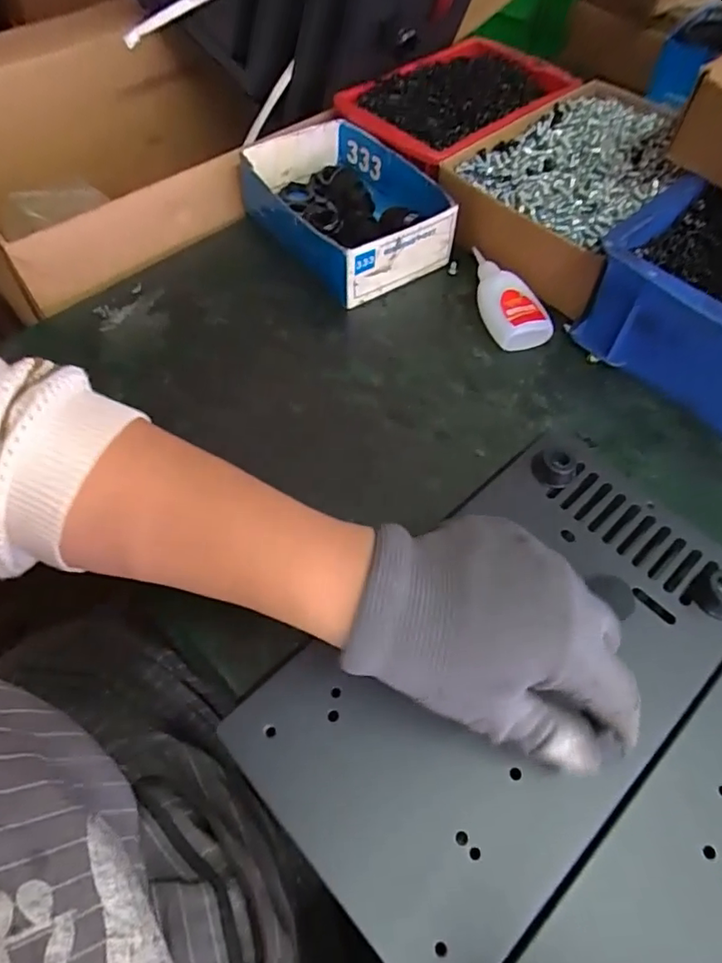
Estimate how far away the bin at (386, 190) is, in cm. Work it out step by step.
Edges: (275, 136), (421, 278)
True size ~ 16.8 cm
Size in the image = sqrt((421 - 275)**2 + (278 - 136)**2) = 204 px
Focal length ~ 580 px
Distance = focal length * true size / size in the image = 580 * 16.8 / 204 = 47.8 cm
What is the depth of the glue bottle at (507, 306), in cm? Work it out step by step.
Edges: (472, 249), (537, 347)
True size ~ 9.0 cm
Size in the image = sqrt((537 - 472)**2 + (347 - 249)**2) = 118 px
Distance = focal length * true size / size in the image = 580 * 9.0 / 118 = 44.2 cm
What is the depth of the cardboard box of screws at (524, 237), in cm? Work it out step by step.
Edges: (640, 96), (548, 308)
True size ~ 19.5 cm
Size in the image = sqrt((640 - 548)**2 + (308 - 96)**2) = 231 px
Distance = focal length * true size / size in the image = 580 * 19.5 / 231 = 49.0 cm
